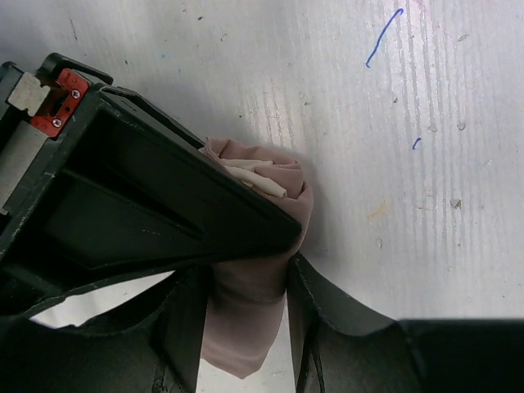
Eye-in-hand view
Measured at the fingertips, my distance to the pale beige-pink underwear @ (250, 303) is 1.0 inches.
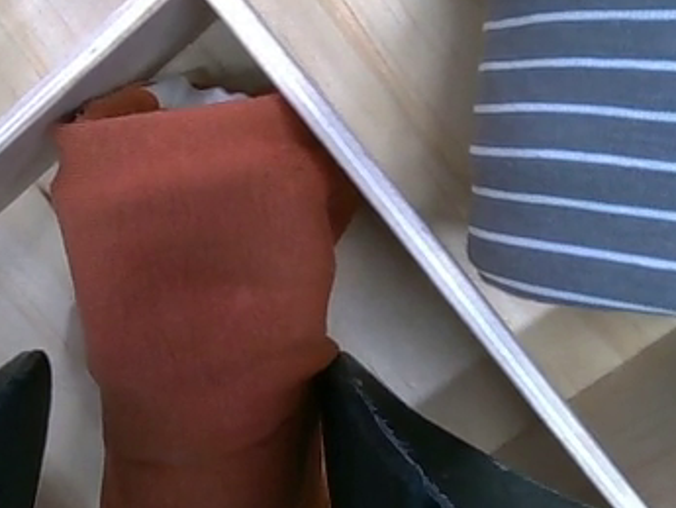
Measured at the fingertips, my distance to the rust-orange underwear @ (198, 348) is 1.2 inches.
